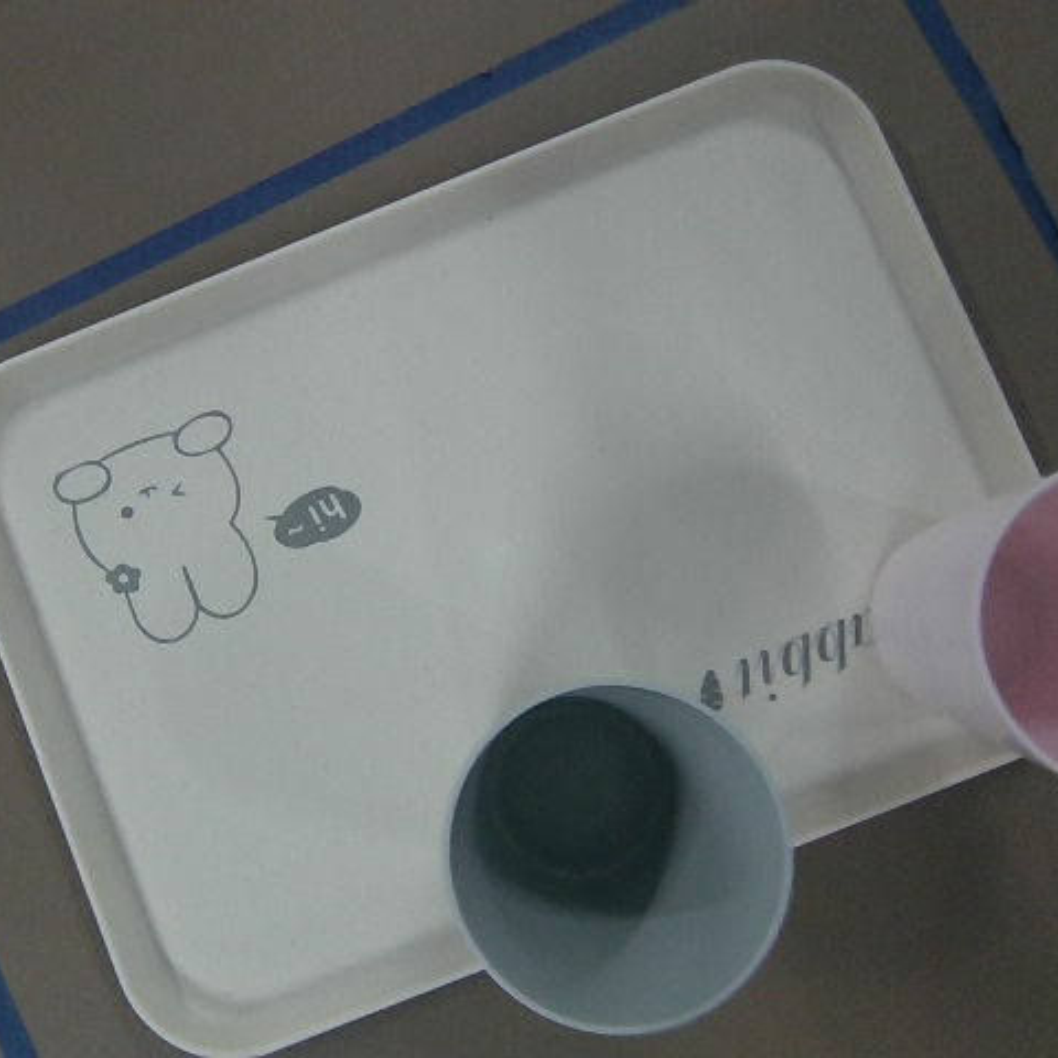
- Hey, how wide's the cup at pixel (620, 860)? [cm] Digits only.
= 7.8
